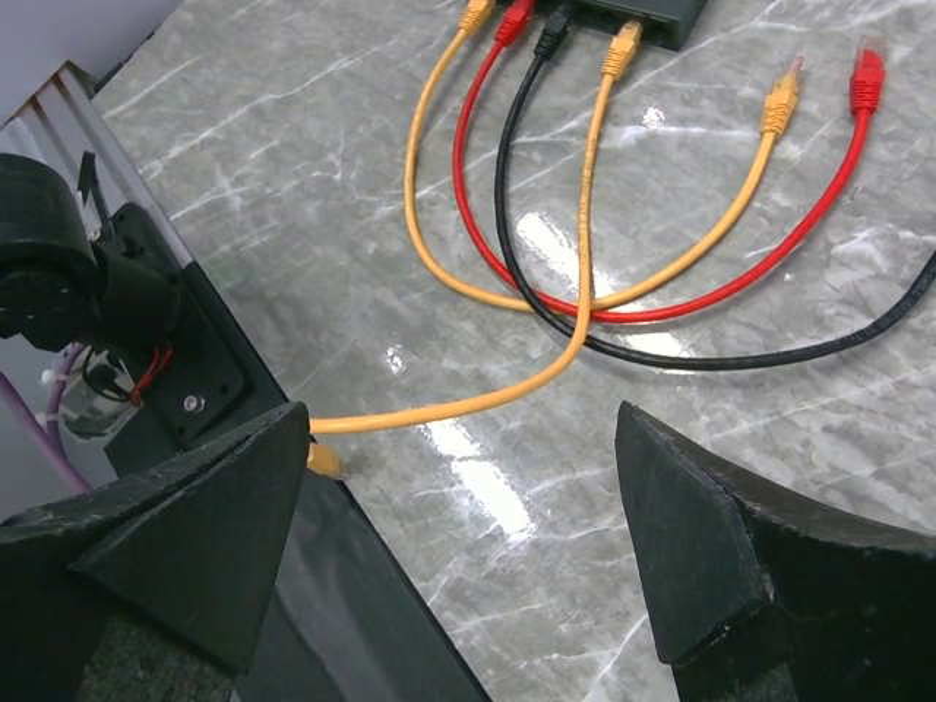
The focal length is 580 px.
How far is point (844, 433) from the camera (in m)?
0.27
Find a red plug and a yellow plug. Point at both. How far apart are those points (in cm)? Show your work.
Red plug: pixel (869, 73), depth ≈ 29.1 cm
Yellow plug: pixel (781, 101), depth ≈ 30.1 cm
Offset across the image ≈ 4.1 cm
Depth offset = 30.1 - 29.1 = 1.0 cm
Distance = sqrt(offset across the image^2 + depth offset^2) = sqrt(4.1^2 + 1.0^2) = 4.2 cm
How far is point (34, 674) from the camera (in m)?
0.06
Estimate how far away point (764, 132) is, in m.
0.30
